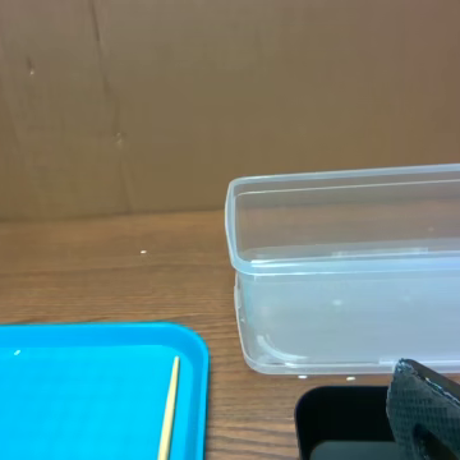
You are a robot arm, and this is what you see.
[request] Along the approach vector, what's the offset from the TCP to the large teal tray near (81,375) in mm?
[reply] 196
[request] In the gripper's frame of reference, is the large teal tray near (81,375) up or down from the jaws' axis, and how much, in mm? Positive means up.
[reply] -189
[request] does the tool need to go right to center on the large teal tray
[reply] no
